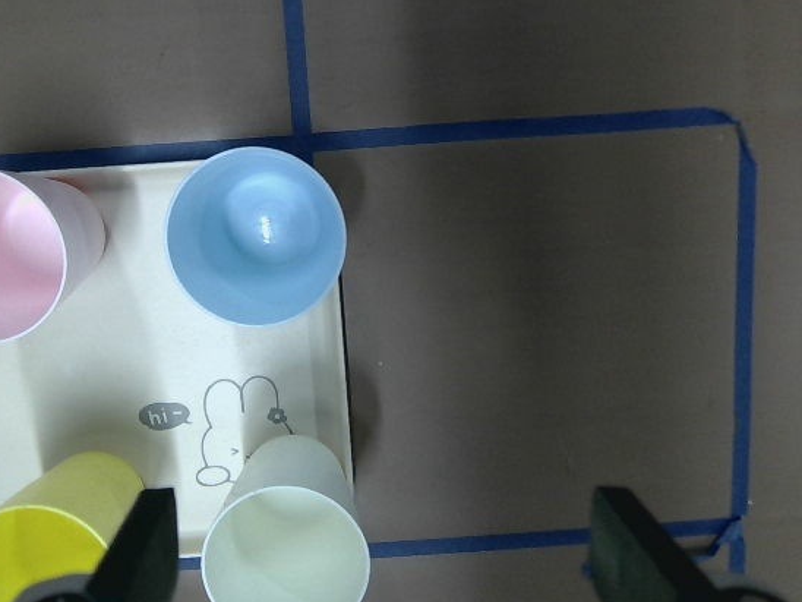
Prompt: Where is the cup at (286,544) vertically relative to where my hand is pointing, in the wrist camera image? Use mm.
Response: 125 down

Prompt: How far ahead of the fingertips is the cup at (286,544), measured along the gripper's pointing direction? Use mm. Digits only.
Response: 203

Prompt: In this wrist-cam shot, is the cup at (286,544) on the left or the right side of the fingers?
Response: left

